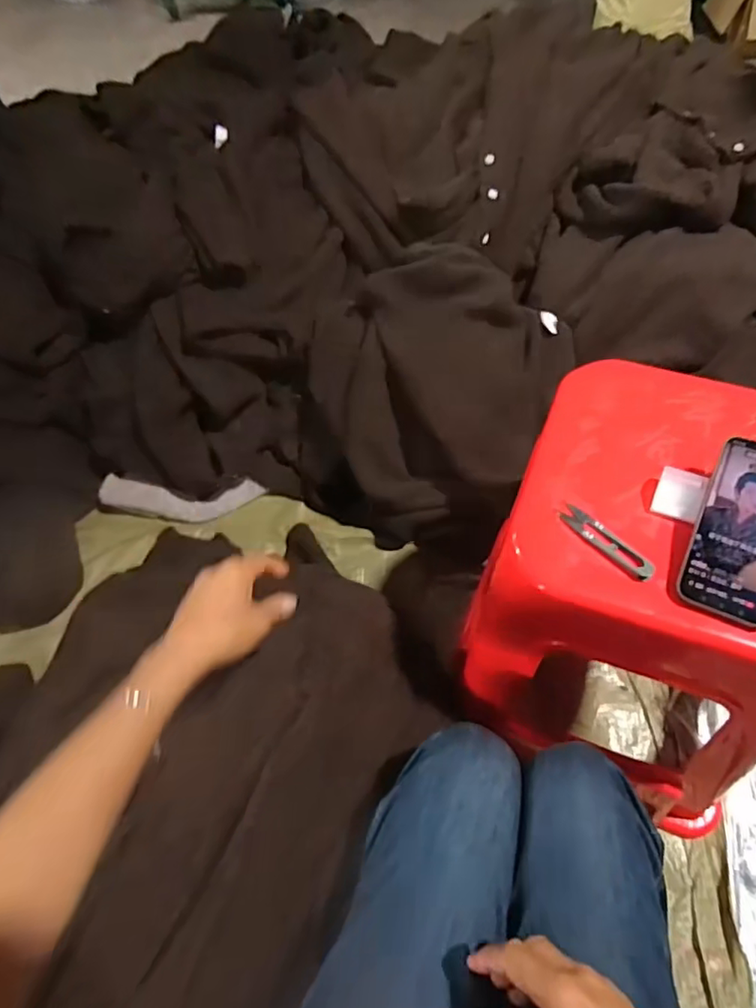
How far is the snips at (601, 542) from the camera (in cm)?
50.9
